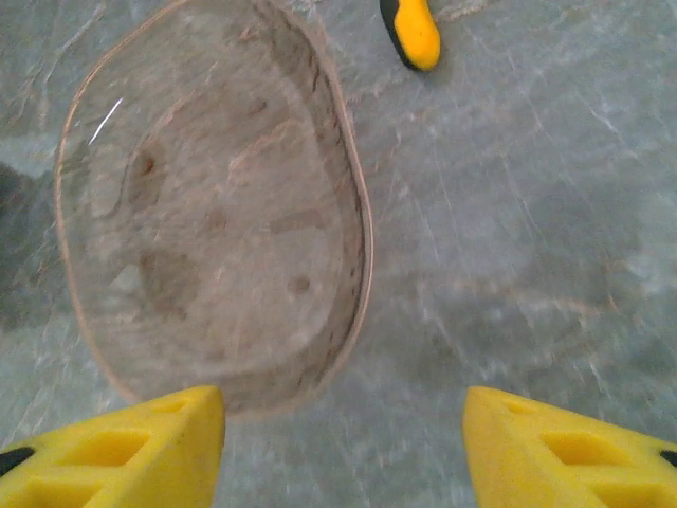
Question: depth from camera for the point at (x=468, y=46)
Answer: 11.5cm

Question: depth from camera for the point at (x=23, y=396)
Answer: 23.9cm

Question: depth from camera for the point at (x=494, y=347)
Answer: 11.6cm

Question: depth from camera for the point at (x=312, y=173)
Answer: 14.0cm

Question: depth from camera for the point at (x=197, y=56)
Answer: 16.2cm

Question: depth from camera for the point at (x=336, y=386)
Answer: 14.0cm

